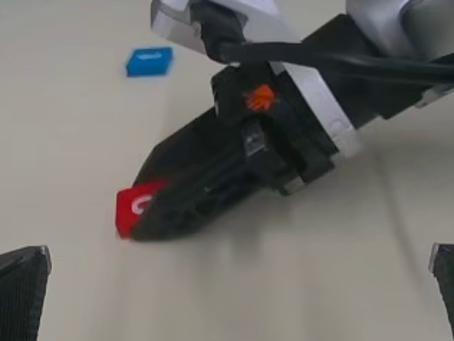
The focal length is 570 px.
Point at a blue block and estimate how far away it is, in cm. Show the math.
Pixel: (148, 59)
Edge pixels: (127, 62), (171, 62)
Size in the image = 171 - 127 = 44 px
Actual size ≈ 3.5 cm
Distance from the camera = focal length * actual size / size in the image = 570 * 3.5 / 44 = 45.3 cm
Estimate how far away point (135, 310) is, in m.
0.254
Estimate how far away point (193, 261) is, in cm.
27.0
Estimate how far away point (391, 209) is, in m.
0.277
